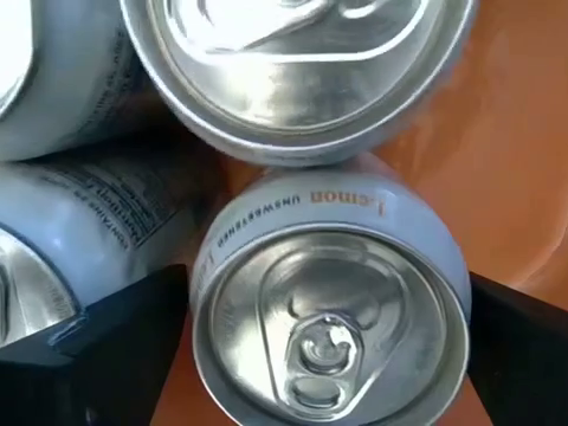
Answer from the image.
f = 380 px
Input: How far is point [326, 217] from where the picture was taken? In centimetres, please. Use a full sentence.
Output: The distance between the lens and point [326, 217] is 7.2 centimeters.
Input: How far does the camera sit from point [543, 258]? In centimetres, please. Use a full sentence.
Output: The range from the camera to point [543, 258] is 20.0 centimeters.
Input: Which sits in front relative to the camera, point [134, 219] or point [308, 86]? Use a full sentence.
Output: Of point [134, 219] and point [308, 86], the shallower in depth is point [308, 86].
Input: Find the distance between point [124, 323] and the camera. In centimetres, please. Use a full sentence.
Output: The z-distance from the camera to point [124, 323] is 7.0 centimeters.
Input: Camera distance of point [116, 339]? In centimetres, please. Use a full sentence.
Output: The distance from the camera to point [116, 339] comes out to 6.7 centimeters.
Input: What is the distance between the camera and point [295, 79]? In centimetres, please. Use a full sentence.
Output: From the lens, point [295, 79] is about 6.4 centimeters away.
